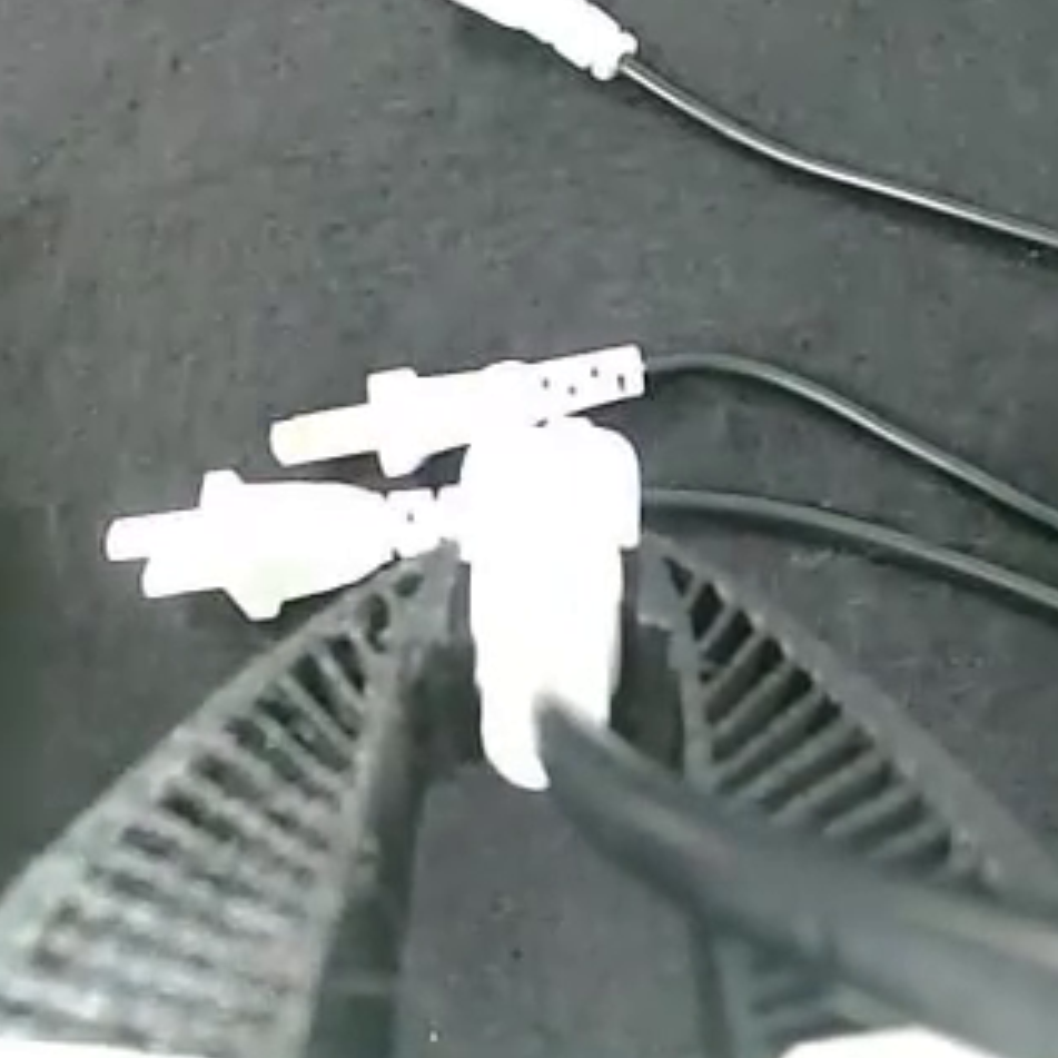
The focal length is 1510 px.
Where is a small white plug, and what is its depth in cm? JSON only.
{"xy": [272, 549], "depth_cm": 21.2}
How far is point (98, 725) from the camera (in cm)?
22.3
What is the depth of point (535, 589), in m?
0.123
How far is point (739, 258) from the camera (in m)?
0.225
